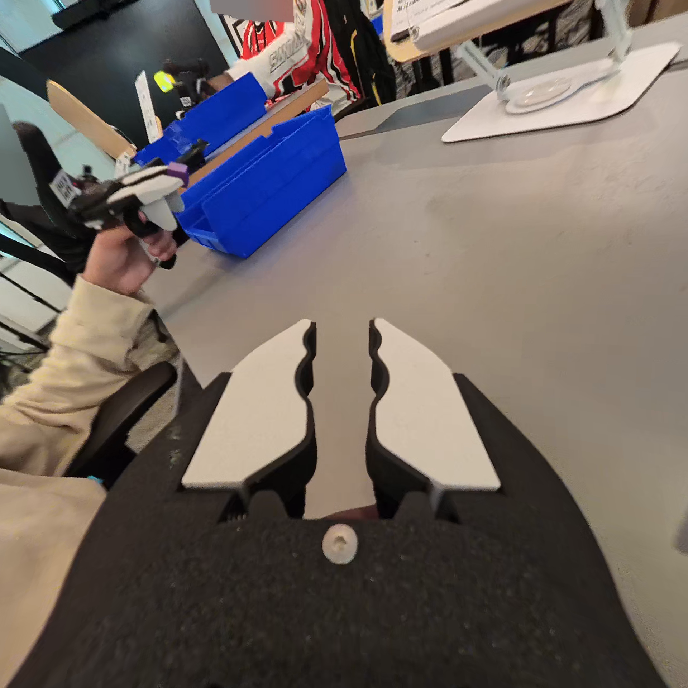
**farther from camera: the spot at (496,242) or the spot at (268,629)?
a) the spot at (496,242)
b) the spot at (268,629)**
a

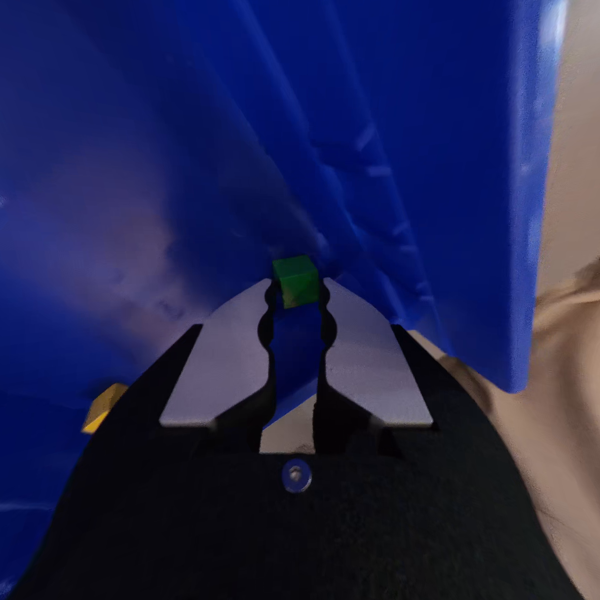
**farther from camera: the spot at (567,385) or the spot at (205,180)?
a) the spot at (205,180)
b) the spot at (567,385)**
b

